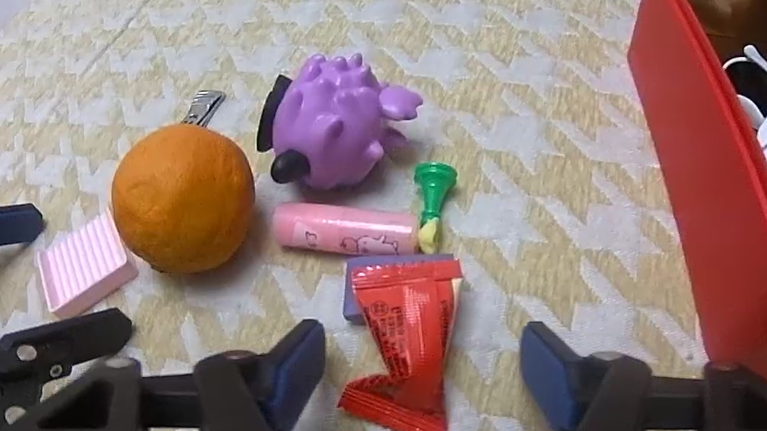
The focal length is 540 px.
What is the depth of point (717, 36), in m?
0.250
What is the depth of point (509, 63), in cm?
25.7
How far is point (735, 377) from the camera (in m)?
0.081
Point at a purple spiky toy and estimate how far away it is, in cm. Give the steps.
Pixel: (323, 123)
Edge pixels: (291, 181), (370, 69)
Size in the image = sqrt((370 - 291)**2 + (181 - 69)**2) = 137 px
Real size ~ 5.0 cm
Distance from the camera = focal length * real size / size in the image = 540 * 5.0 / 137 = 19.7 cm
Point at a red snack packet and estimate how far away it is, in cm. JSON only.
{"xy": [407, 302], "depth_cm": 15.0}
